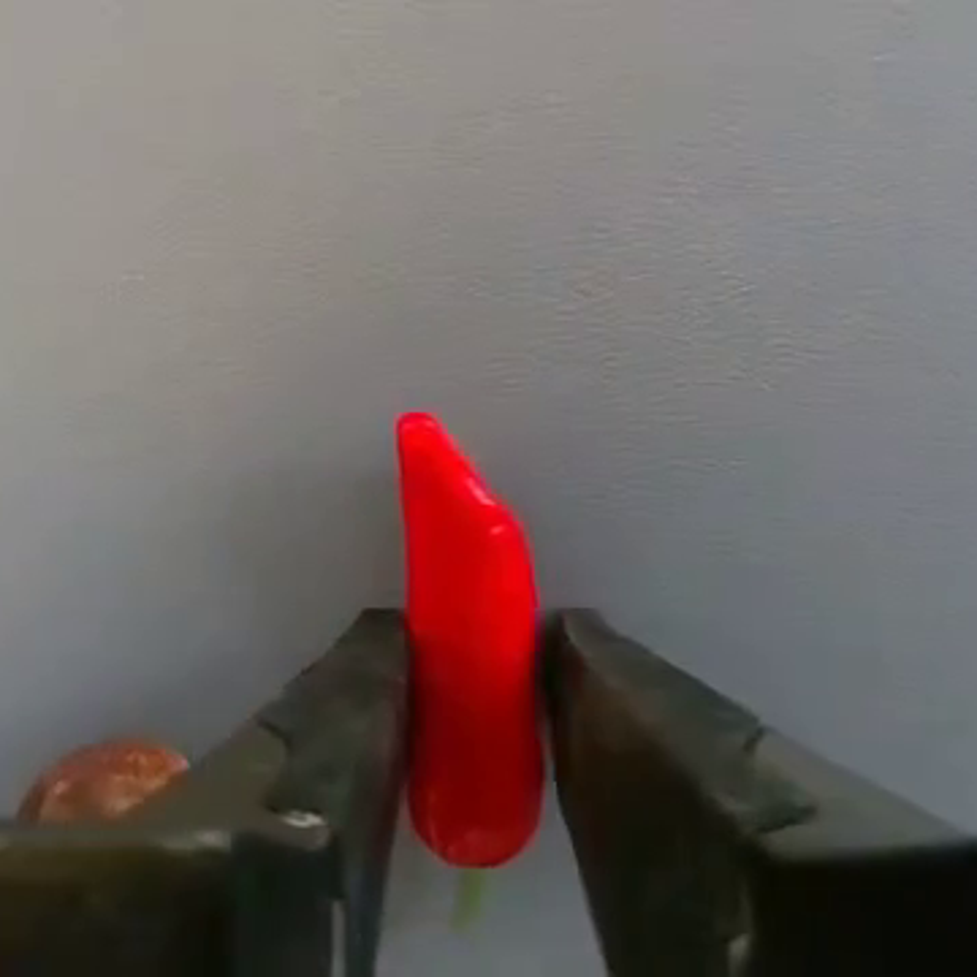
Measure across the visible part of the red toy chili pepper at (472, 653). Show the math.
Physical span ≈ 4.7 cm
Endpoints: (466, 455), (479, 870)
Span in pixels = √((479 − 466)² + (870 − 455)²) = 415 px
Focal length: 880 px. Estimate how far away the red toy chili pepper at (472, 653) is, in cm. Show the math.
Distance from the camera = focal length × physical span ÷ span in pixels = 880 × 4.7 ÷ 415 = 10.0 cm
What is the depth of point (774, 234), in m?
0.10
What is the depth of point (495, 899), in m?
0.12
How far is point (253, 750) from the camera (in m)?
0.07
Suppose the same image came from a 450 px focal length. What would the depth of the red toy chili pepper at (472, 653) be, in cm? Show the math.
Distance from the camera = focal length × physical span ÷ span in pixels = 450 × 4.7 ÷ 415 = 5.1 cm
